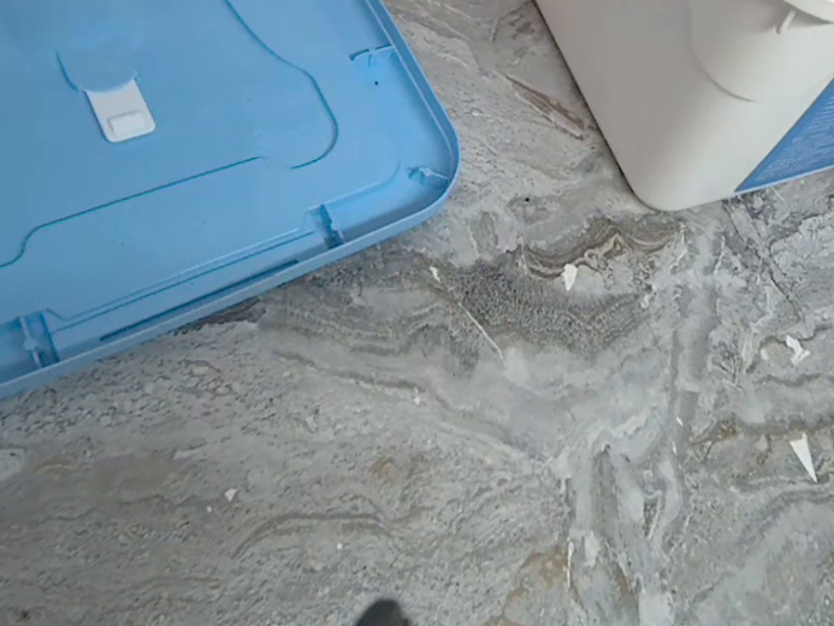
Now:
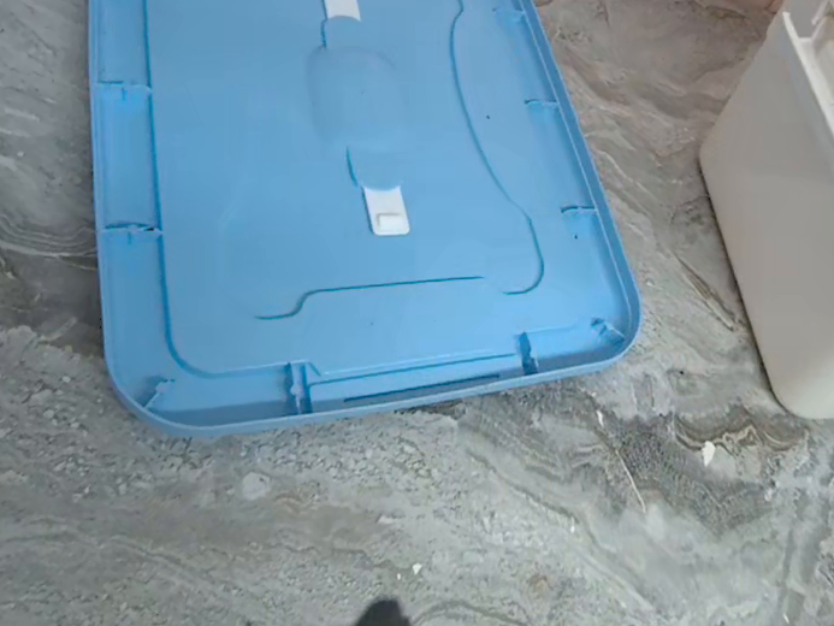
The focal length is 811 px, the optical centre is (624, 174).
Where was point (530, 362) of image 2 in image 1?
[334, 236]
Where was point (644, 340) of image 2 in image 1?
[476, 176]
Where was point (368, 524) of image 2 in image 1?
[161, 464]
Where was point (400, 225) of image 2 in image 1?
[142, 124]
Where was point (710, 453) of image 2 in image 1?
[572, 276]
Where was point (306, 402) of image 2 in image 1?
[50, 354]
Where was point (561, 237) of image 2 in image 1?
[356, 88]
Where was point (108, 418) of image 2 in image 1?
out of view
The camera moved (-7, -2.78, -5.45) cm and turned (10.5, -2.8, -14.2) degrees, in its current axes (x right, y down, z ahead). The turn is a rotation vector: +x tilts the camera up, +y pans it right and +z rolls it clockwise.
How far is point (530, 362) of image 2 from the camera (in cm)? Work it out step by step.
In image 1: (334, 236)
Lens distortion: small, but non-square pixels can throw off triangulation
Estimated depth ≈ 39.4 cm
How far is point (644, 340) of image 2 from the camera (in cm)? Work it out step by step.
In image 1: (476, 176)
Lens distortion: small, but non-square pixels can throw off triangulation
Estimated depth ≈ 44.3 cm
